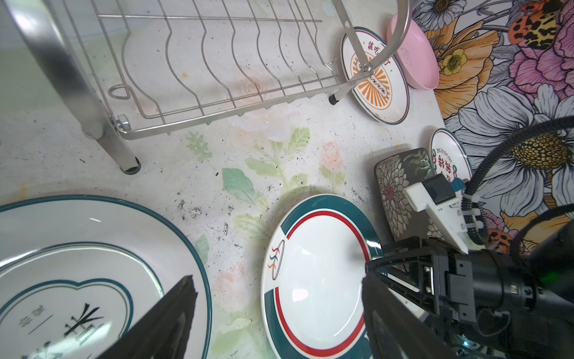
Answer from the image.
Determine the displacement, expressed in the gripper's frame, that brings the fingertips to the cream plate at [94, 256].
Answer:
left 6.0 in / down 1.8 in / forward 2.4 in
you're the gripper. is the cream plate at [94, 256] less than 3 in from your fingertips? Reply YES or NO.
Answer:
NO
